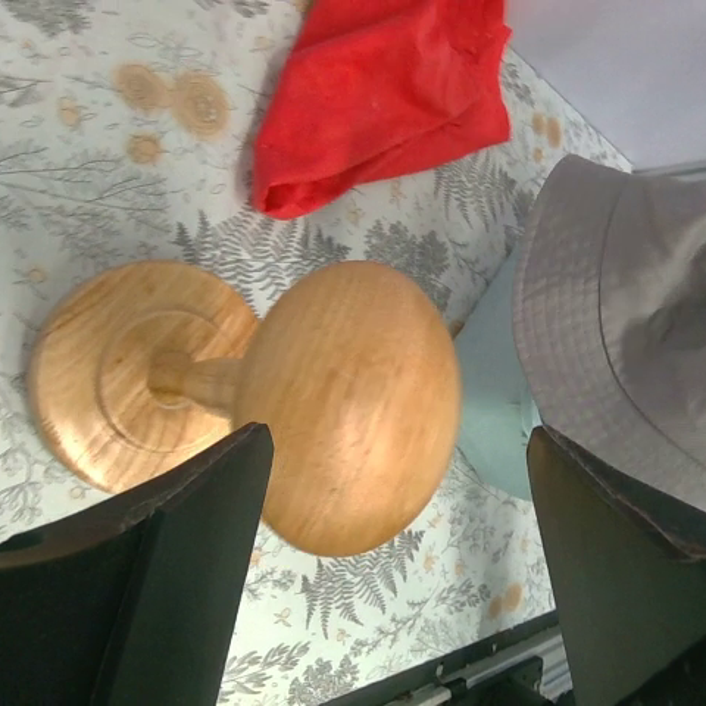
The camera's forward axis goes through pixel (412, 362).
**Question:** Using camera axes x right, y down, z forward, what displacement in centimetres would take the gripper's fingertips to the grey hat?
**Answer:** 16.9, -4.2, 18.1

